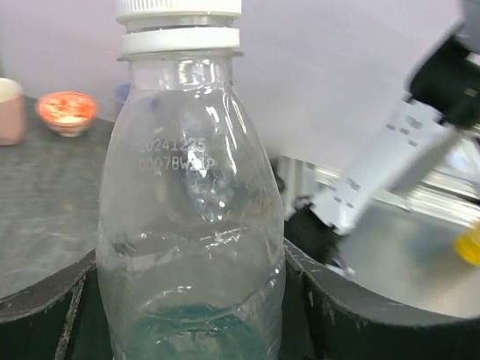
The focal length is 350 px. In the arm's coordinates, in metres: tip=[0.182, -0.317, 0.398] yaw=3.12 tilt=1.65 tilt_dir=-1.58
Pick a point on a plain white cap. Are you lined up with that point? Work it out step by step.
Plain white cap: pixel (137, 1)
Spot straight below the gripper: (197, 241)
Offset right in the picture: about -0.026 m
Offset up in the picture: about -0.007 m (measured parallel to the ground, though from here the point appears above the landing spot)
Picture right, in the arm's axes = (cos(yaw), sin(yaw)) = (cos(3.12), sin(3.12)) = (-1.000, 0.022)
Picture up, in the arm's axes = (-sin(yaw), cos(yaw)) = (-0.022, -1.000)
Move = offset right * picture right + offset up * picture up = -0.026 * (-1.000, 0.022) + (-0.007) * (-0.022, -1.000) = (0.026, 0.006) m
New position = tip + move = (0.182, -0.317) + (0.026, 0.006) = (0.208, -0.311) m
Distance to move = sqrt(0.026^2 + 0.006^2) = 0.027 m
Lined up (within 0.02 m)? 0.027 >= 0.02, so no
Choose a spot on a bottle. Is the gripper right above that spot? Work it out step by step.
Bottle: pixel (191, 254)
Spot straight below the gripper: (197, 241)
Offset right in the picture: about -0.008 m
Offset up in the picture: about -0.043 m
Picture right, in the arm's axes = (cos(yaw), sin(yaw)) = (cos(3.12), sin(3.12)) = (-1.000, 0.022)
Picture up, in the arm's axes = (-sin(yaw), cos(yaw)) = (-0.022, -1.000)
Move = offset right * picture right + offset up * picture up = -0.008 * (-1.000, 0.022) + (-0.043) * (-0.022, -1.000) = (0.009, 0.043) m
New position = tip + move = (0.182, -0.317) + (0.009, 0.043) = (0.191, -0.274) m
Distance to move = sqrt(0.009^2 + 0.043^2) = 0.044 m
Lined up (within 0.02 m)? 0.044 >= 0.02, so no
